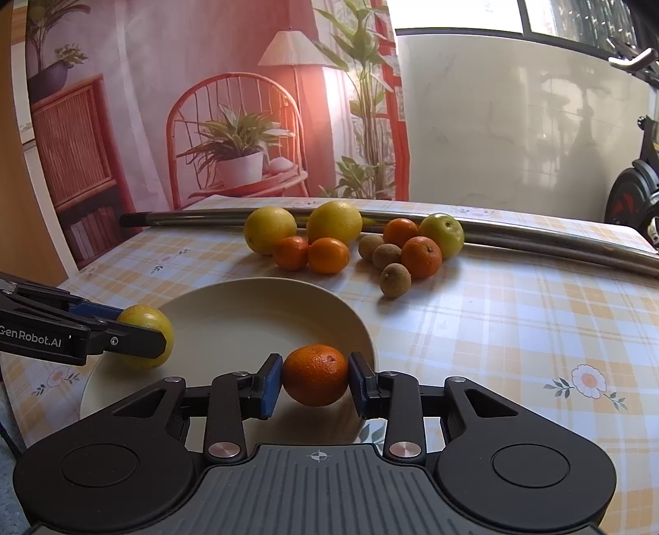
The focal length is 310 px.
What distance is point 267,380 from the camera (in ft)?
0.346

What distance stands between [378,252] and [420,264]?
0.044 metres

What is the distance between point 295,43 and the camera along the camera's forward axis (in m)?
0.708

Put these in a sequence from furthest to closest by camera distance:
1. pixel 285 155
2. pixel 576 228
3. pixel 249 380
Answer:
pixel 285 155 → pixel 576 228 → pixel 249 380

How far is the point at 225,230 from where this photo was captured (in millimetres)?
453

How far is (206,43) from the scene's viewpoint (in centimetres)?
58.2

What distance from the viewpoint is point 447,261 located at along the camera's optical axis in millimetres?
291

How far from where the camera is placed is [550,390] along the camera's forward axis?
0.470ft

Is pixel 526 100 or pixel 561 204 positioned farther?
pixel 561 204

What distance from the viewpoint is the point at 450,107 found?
1.058 meters

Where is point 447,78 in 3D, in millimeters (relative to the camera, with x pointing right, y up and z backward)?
(557, 890, -990)

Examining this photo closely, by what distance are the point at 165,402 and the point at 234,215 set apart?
40.3cm

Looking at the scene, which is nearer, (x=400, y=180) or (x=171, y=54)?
(x=171, y=54)

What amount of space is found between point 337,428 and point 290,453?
3.78 inches

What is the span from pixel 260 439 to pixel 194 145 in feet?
2.529

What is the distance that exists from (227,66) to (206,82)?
7.4cm

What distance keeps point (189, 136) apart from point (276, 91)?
0.939ft

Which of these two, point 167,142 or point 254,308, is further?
point 167,142

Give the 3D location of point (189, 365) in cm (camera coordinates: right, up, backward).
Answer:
(-9.3, -5.7, -20.9)

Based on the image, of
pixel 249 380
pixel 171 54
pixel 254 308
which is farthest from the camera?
pixel 171 54

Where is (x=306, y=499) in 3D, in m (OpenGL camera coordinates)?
(-0.002, -0.037, -0.045)

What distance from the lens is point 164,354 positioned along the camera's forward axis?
186 millimetres

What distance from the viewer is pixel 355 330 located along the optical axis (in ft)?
0.625
